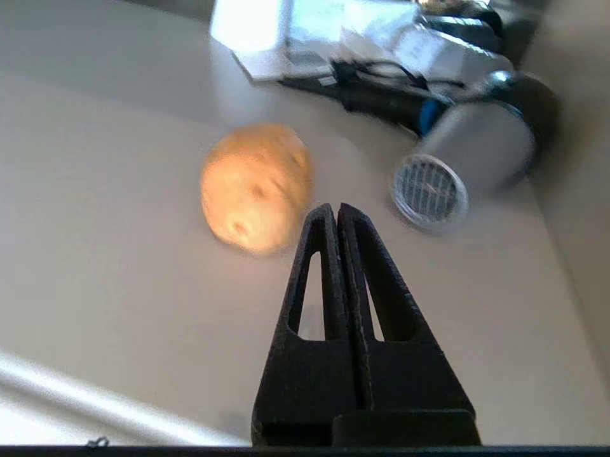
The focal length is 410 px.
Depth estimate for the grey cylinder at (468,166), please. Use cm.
Its depth is about 25.4 cm.

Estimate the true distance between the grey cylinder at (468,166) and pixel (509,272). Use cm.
I'd say 7.5 cm.

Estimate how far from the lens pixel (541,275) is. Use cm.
Maybe 26.8 cm.

